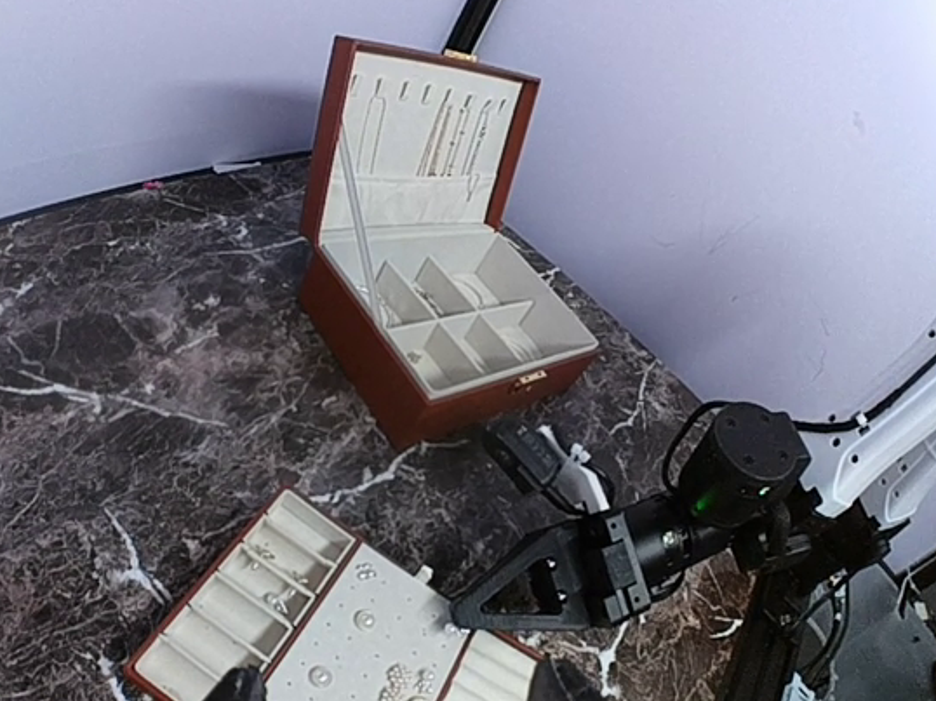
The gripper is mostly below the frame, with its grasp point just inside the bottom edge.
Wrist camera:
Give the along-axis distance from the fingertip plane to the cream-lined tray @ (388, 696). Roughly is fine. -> Around 14 cm.
